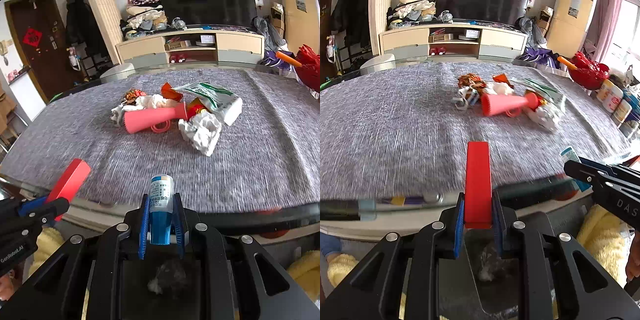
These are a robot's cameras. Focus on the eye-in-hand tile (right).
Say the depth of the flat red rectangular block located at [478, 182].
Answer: 0.116 metres
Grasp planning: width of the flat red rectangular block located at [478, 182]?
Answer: 0.020 metres
